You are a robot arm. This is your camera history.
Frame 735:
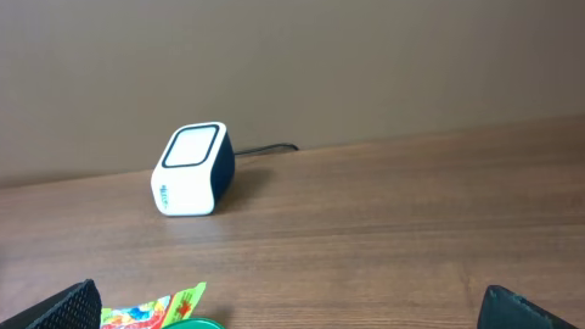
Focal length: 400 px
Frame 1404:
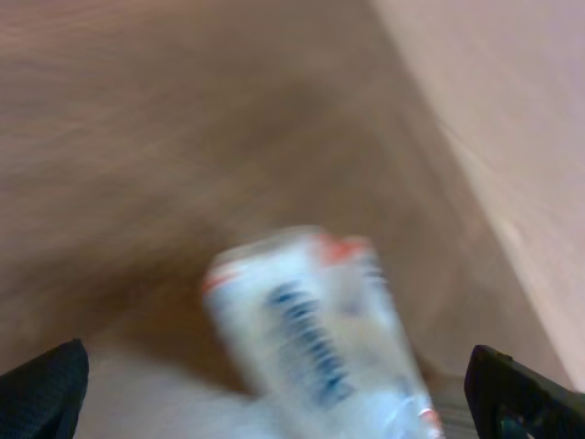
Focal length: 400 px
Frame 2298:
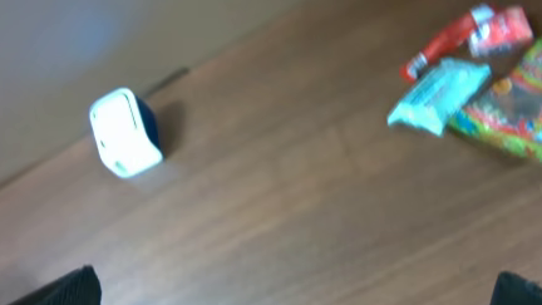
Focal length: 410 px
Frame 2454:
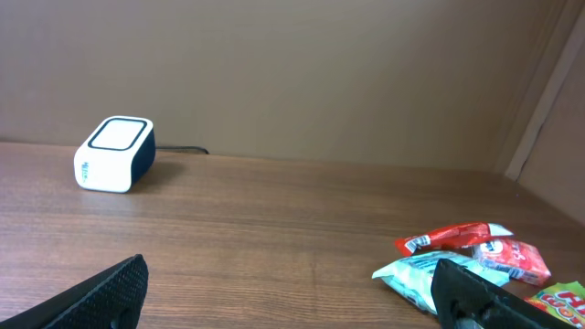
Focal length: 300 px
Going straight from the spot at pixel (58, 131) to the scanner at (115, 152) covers 258 millimetres.
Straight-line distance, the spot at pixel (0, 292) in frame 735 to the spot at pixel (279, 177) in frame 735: 370 millimetres.
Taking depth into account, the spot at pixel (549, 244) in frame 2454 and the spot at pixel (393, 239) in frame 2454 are 250 millimetres apart.
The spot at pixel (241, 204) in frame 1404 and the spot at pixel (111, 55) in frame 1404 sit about 70 millimetres from each other.
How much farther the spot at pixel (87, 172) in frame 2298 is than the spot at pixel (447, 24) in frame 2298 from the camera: 176 millimetres.
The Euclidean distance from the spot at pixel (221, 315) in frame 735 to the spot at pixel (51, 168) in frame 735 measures 574 millimetres.
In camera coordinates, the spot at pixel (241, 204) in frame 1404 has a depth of 155 millimetres.
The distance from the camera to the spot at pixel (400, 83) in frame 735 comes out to 574 millimetres.
